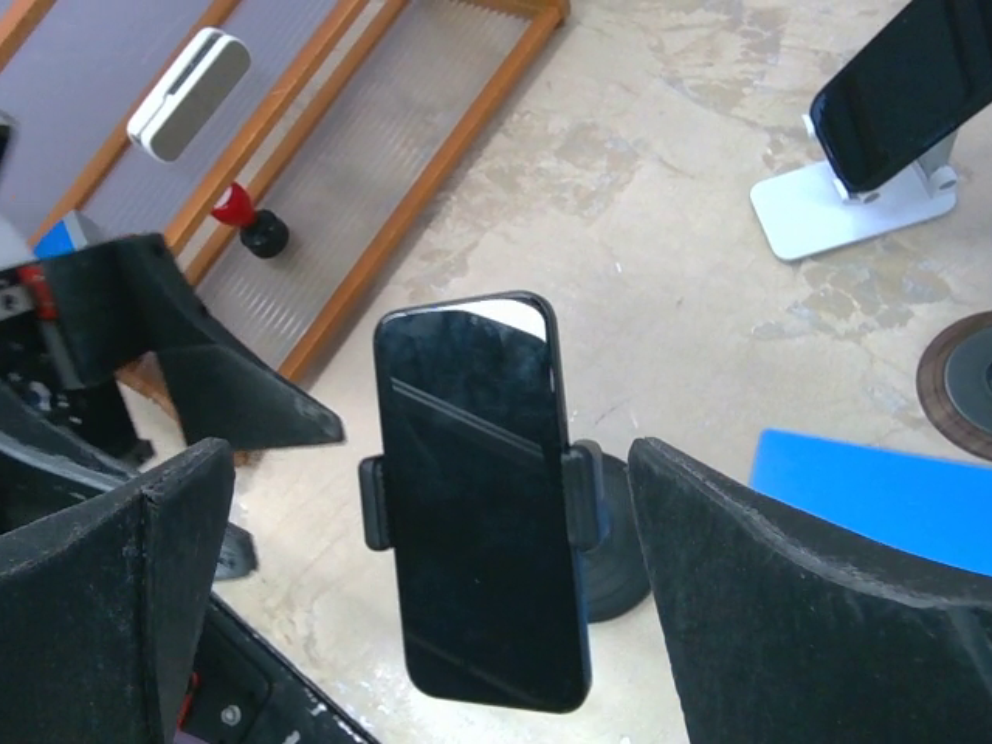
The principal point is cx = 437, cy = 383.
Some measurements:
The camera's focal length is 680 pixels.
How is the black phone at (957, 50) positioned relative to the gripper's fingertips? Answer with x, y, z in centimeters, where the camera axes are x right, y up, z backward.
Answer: (26.5, 18.4, -18.7)
